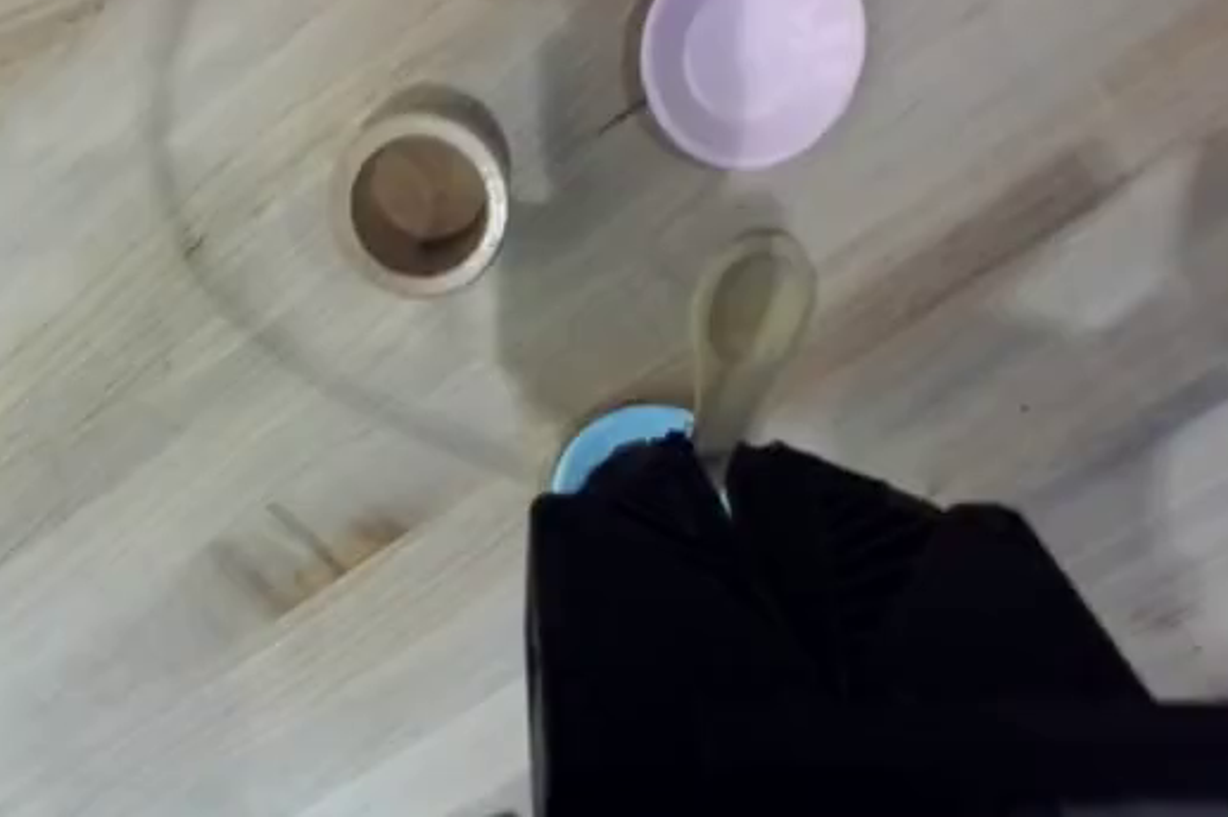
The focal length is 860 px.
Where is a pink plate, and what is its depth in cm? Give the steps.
Pixel: (751, 58)
Endpoints: (642, 65), (861, 65)
Size in pixels = 861 - 642 = 219 px
Real size ≈ 7.8 cm
Distance from the camera = focal length * real size / size in pixels = 860 * 7.8 / 219 = 30.6 cm
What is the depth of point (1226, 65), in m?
0.322
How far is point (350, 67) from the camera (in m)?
0.314
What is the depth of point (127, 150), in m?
0.322
